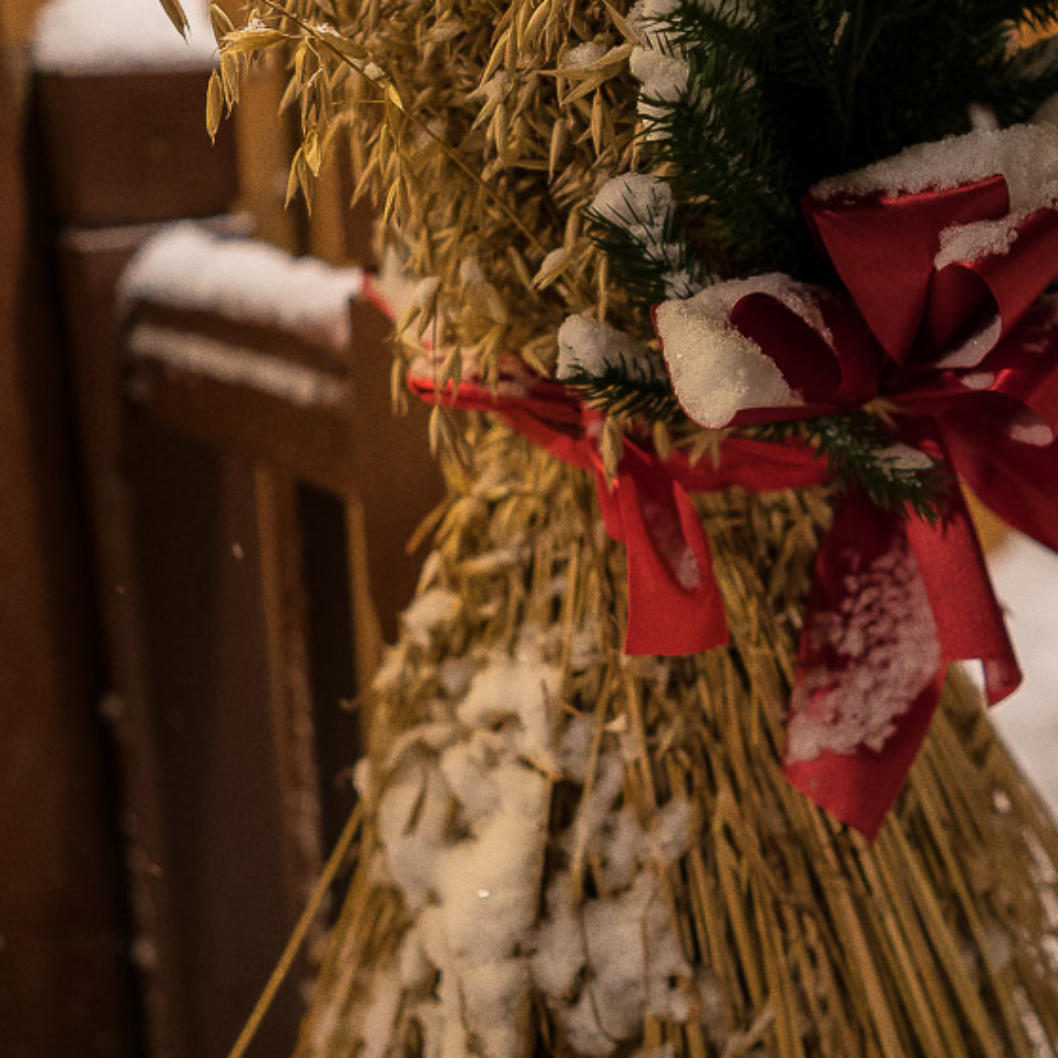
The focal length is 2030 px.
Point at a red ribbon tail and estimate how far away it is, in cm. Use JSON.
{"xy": [886, 653], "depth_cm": 67.6}
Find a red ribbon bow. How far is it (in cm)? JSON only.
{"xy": [945, 399], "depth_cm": 64.6}
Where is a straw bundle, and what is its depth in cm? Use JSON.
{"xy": [590, 810], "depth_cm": 69.4}
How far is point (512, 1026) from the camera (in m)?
0.683
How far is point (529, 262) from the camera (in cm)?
67.6
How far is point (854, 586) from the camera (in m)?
0.682
